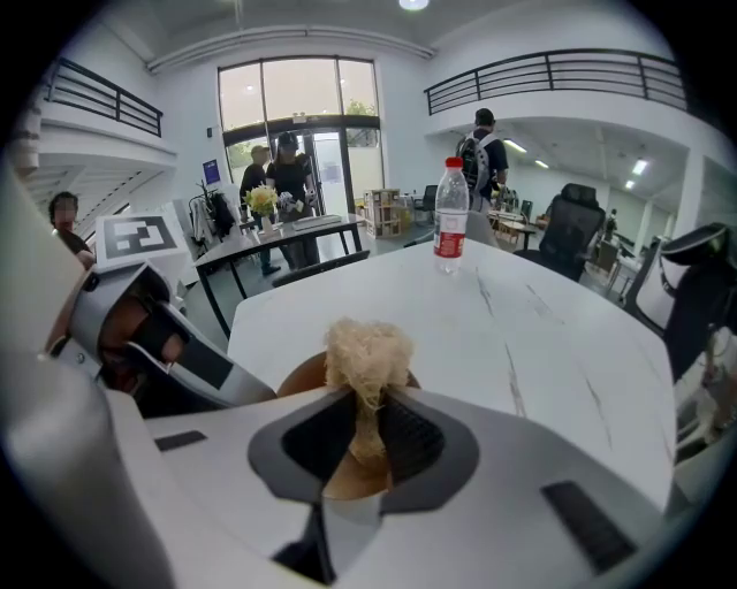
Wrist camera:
### quick q: the spot at <397, 221> under 2m from the cam?
Nope

### Estimate the camera's range to the spot at <464, 367>. Give it in meters.
About 0.177m

### Depth to the spot at <432, 347>, please. Give it in meters.
About 0.206m

### What's the camera's distance to the spot at <283, 171>? Give it in meters.
About 1.201m

### Need to know the nearer one: the spot at <468, 287> or the spot at <433, 379>.
The spot at <433, 379>

### does the camera sit more than 0.4m from the spot at <412, 336>
Nope

### Estimate the real-world distance between the spot at <432, 347> and the spot at <397, 221>. Give it in meters.
About 3.171m

